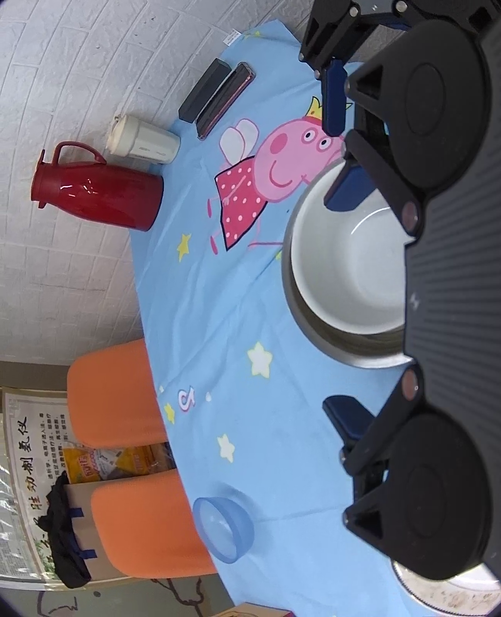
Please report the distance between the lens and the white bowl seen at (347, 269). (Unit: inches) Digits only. 8.2
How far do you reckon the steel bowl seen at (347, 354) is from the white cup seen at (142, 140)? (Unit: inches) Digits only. 21.4
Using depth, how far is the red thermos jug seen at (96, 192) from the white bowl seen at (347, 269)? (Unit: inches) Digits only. 20.4
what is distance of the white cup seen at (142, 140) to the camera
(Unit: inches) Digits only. 18.9
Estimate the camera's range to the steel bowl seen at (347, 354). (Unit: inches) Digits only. 6.8
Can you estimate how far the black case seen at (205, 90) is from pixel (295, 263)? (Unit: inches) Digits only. 18.2
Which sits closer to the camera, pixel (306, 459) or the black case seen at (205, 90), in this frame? pixel (306, 459)
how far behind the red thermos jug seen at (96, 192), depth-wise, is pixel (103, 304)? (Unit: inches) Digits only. 17.5
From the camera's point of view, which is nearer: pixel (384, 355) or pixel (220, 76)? pixel (384, 355)
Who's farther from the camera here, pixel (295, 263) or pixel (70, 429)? pixel (70, 429)
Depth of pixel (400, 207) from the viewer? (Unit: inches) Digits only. 2.5
